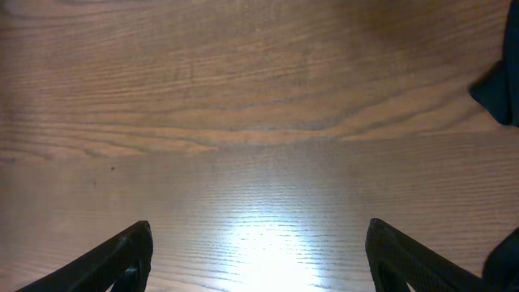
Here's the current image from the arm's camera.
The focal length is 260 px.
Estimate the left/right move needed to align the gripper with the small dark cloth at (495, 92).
0.215 m right

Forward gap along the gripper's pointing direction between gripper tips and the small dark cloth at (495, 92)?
0.165 m

